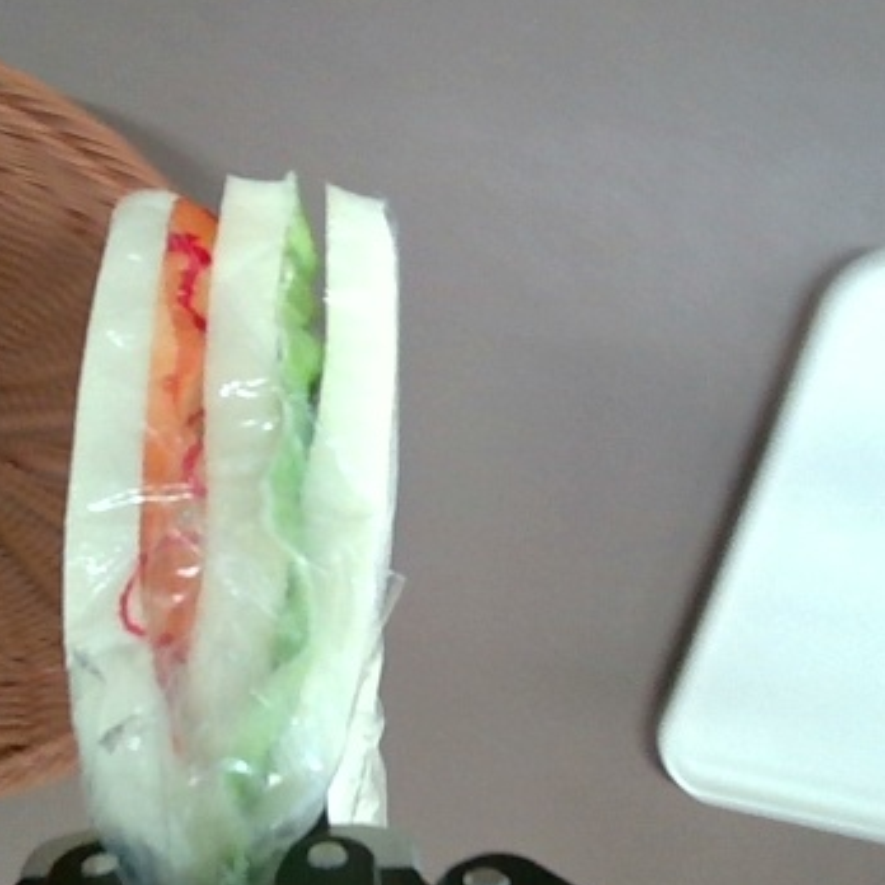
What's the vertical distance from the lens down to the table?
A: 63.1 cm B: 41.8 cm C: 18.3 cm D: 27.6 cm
B
